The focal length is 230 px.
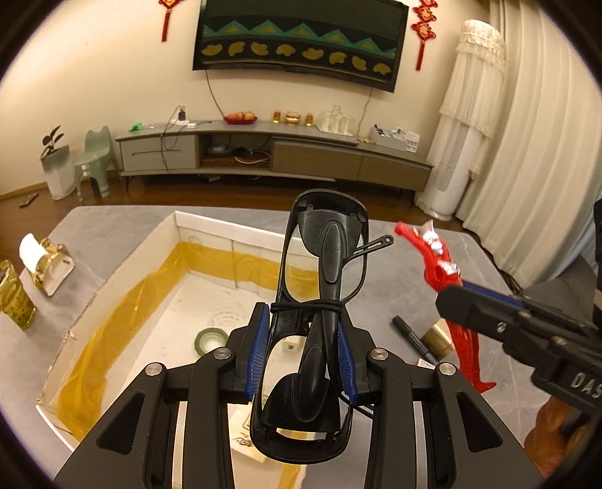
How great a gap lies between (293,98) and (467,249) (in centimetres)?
147.0

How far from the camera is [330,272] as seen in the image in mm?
109

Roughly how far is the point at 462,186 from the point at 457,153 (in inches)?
11.56

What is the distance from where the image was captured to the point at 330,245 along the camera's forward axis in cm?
11.4

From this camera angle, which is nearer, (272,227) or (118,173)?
(272,227)

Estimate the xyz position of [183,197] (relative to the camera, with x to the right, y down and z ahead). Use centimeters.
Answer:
(-76.4, -34.7, 139.2)

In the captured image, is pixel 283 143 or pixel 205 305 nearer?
pixel 205 305

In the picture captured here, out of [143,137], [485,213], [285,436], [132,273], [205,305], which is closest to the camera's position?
[285,436]

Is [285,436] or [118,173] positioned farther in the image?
[118,173]

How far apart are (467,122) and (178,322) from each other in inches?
73.69

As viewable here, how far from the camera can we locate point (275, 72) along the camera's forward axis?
1.256 m

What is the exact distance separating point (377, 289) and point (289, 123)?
1.468m

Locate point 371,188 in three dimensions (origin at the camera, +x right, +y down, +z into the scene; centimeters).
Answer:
(61.5, -50.4, 180.7)

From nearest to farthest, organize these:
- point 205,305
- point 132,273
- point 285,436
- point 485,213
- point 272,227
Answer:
point 285,436, point 132,273, point 205,305, point 272,227, point 485,213

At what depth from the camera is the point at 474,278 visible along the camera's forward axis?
44.6 centimetres

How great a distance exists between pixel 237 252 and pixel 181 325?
0.436 ft

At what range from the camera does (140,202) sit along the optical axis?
4.303ft

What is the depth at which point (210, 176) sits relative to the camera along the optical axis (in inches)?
61.25

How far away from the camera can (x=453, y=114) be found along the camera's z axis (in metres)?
1.164

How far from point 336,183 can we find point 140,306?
5.285 ft

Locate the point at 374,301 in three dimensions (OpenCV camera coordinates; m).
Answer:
(0.129, 0.086, 0.366)

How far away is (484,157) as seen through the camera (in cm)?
124.0

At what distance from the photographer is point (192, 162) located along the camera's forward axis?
4.307 ft
